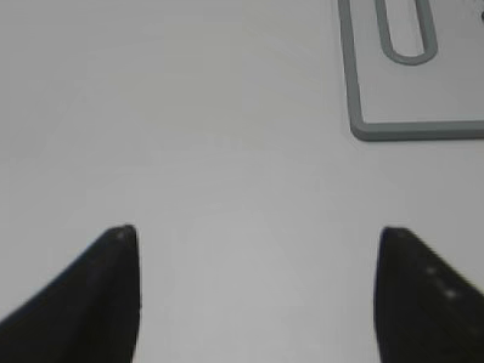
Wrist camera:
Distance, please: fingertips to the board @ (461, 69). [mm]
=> approximately 339 mm
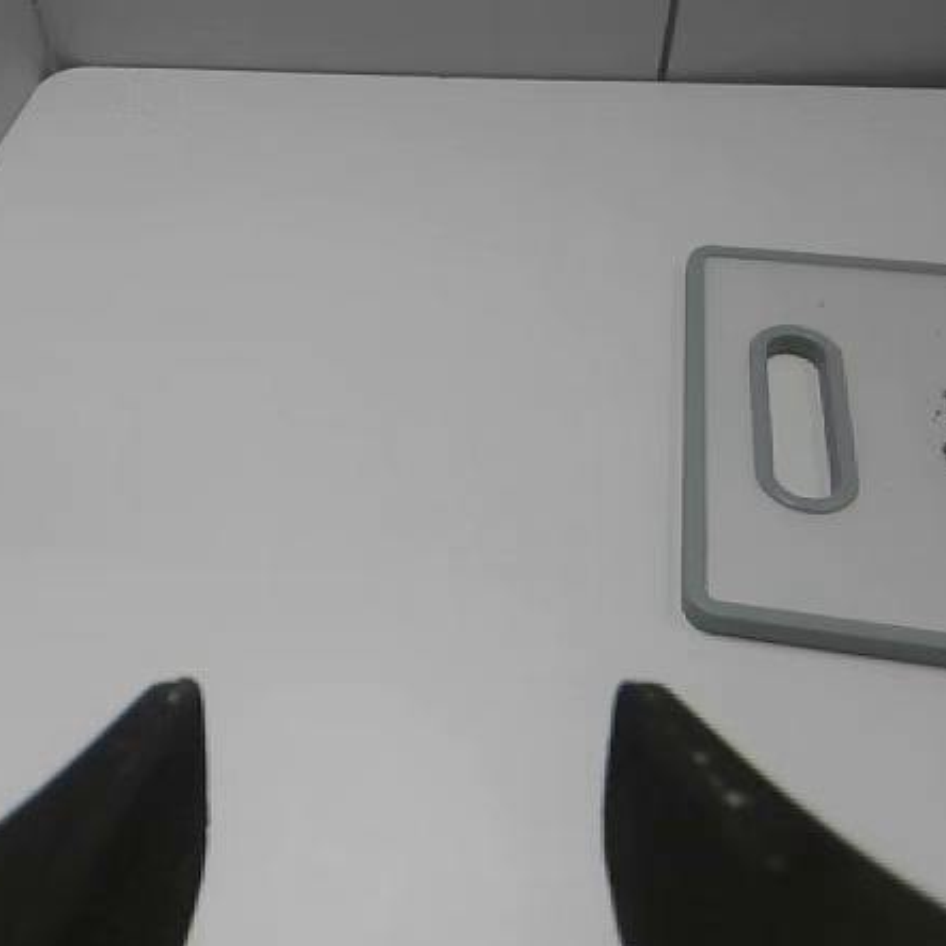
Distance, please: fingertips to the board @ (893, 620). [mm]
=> approximately 322 mm
